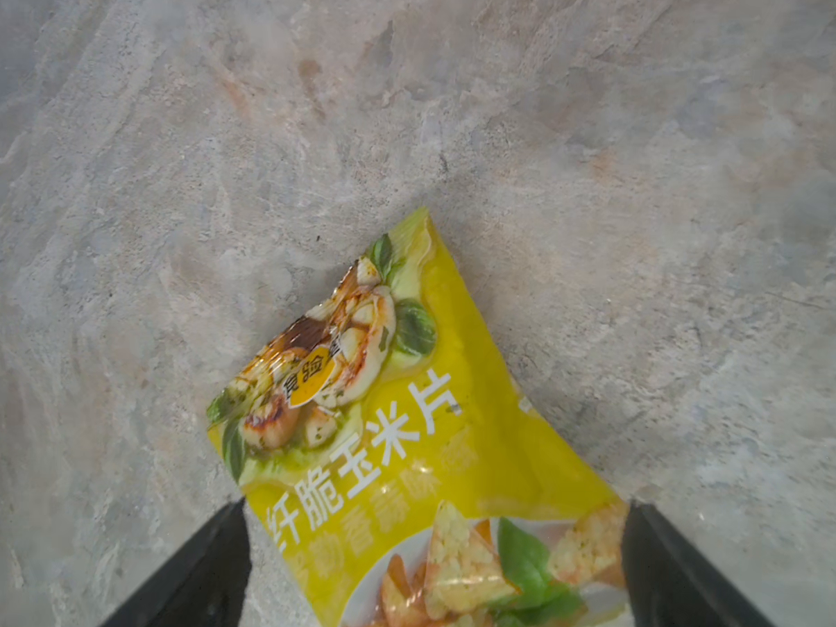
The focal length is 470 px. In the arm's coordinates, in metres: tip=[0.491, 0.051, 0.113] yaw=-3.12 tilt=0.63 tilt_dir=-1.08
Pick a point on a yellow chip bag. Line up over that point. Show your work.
Yellow chip bag: at (438, 517)
Spot straight below the gripper: (488, 450)
Offset right in the image ≈ -0.015 m
Offset up in the image ≈ -0.020 m
Image right, in the arm's axes = (cos(yaw), sin(yaw)) = (cos(-3.12), sin(-3.12)) = (-1.000, -0.022)
Image up, in the arm's axes = (-sin(yaw), cos(yaw)) = (0.022, -1.000)
Move = offset right × image right + offset up × image up = -0.015 × (-1.000, -0.022) + (-0.020) × (0.022, -1.000) = (0.015, 0.020) m
Target = tip + move = (0.491, 0.051) + (0.015, 0.020) = (0.506, 0.071) m
Distance to move = √(0.015² + 0.020²) = 0.025 m
Lined up already (within 0.02 m)? 0.025 ≥ 0.02, so no
